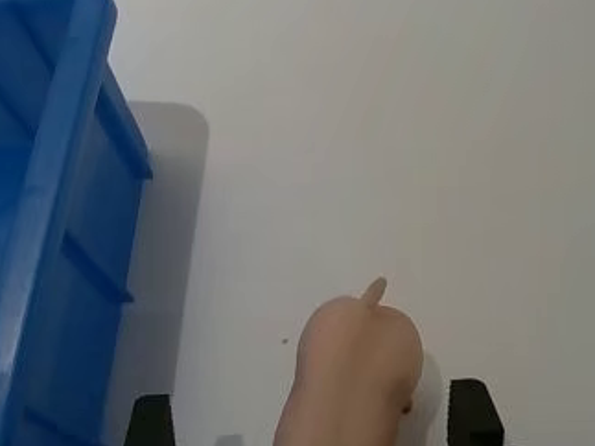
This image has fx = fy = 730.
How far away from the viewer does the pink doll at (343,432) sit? Estimated at 16.1 centimetres.
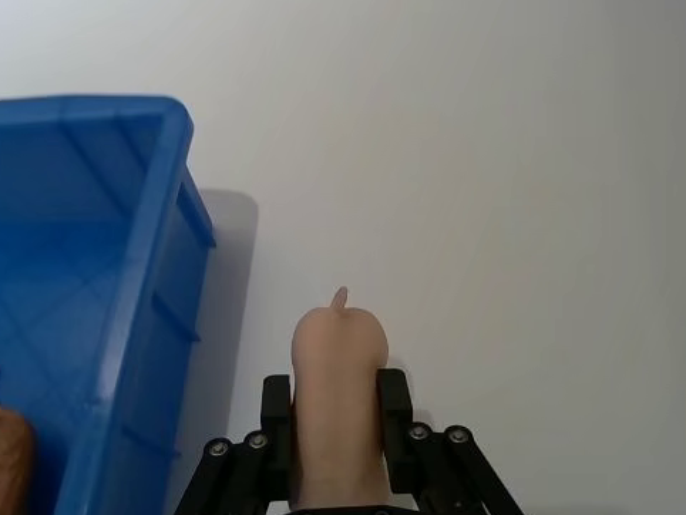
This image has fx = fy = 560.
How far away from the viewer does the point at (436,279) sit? Estimated at 24.8 centimetres.
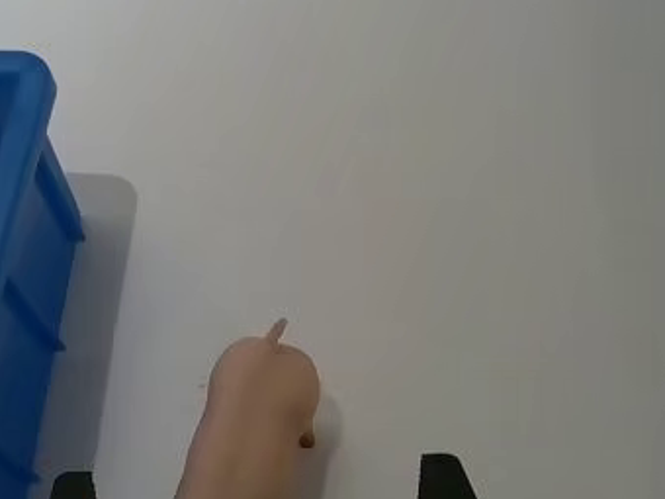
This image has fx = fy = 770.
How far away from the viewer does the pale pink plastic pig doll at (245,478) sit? Estimated at 19.1 centimetres.
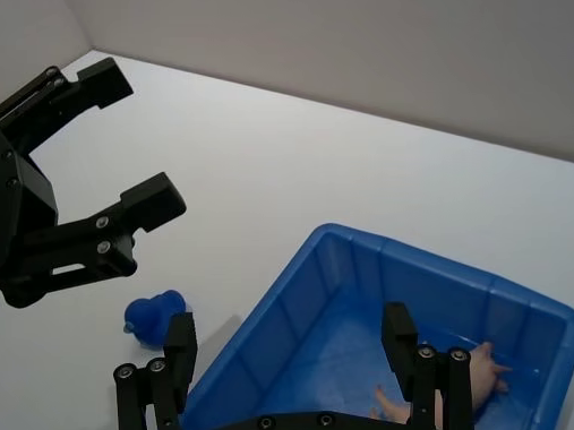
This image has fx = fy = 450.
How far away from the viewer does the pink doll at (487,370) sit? Estimated at 29.1 centimetres.
